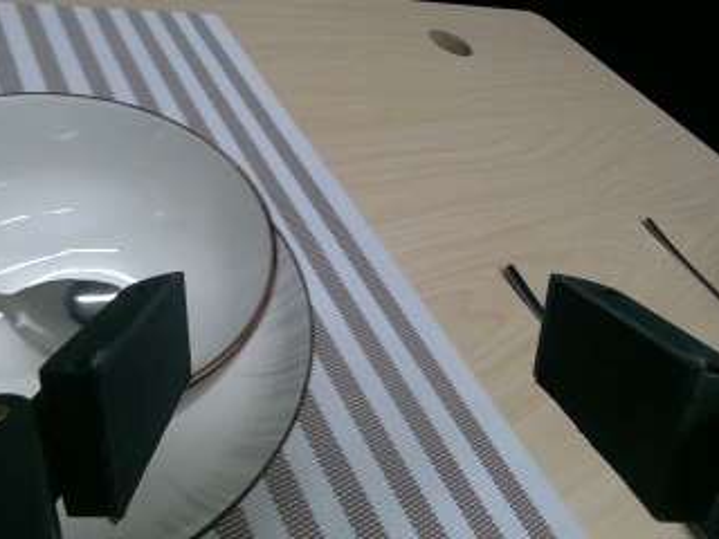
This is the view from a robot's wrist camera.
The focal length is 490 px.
1. Say which is nearer to the lens: point (135, 70) or point (304, 88).
Point (135, 70) is nearer.
2. Distance from camera: which is greater, point (614, 474) or point (479, 70)?
My answer is point (479, 70).
3. Range to point (198, 245)?
Depth: 175 millimetres.
